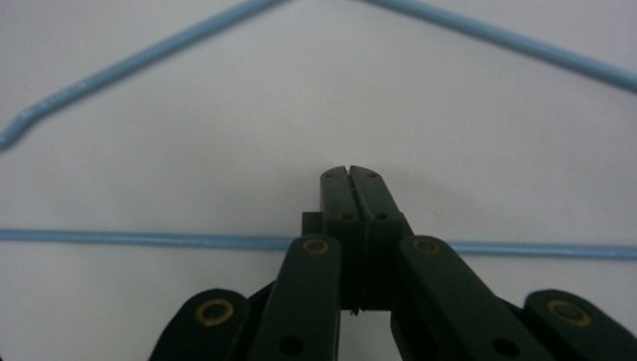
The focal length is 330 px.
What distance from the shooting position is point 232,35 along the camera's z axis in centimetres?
12.8

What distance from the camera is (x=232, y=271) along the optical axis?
0.118m

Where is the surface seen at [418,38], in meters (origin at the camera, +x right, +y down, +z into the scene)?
(0.037, -0.052, 0.119)

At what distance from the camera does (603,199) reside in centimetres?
10.7

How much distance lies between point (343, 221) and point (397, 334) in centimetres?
2.9

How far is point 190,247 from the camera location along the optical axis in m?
0.121

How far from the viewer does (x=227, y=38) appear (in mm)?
128

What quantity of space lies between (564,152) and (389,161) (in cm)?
5.8

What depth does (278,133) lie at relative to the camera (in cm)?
12.2

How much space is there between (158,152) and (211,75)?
3.6cm

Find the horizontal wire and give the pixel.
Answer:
[150, 241]

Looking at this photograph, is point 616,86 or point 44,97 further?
point 44,97

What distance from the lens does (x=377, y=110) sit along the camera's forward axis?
118mm

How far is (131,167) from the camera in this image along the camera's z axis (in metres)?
0.127

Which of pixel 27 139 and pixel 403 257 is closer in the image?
pixel 403 257

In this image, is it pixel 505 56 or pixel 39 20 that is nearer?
pixel 505 56

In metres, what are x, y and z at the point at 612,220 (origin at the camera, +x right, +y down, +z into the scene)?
(0.096, 0.013, 0.106)

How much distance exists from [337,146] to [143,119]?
0.078m
